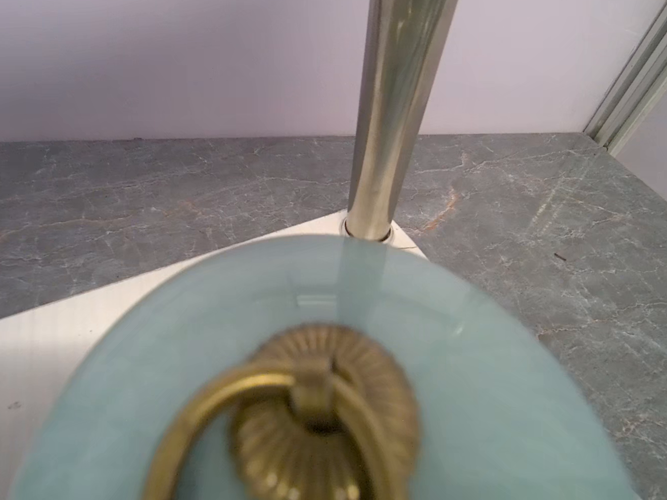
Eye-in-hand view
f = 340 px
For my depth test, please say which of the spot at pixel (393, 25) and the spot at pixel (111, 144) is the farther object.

The spot at pixel (111, 144) is farther.

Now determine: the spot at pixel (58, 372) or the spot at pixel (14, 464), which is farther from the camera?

The spot at pixel (58, 372) is deeper.

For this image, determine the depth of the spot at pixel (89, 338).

About 0.138 m.

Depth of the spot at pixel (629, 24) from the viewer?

I'd estimate 0.416 m.

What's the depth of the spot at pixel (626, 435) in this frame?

That's 0.212 m.

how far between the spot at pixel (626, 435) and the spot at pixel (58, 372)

The distance is about 0.300 m.

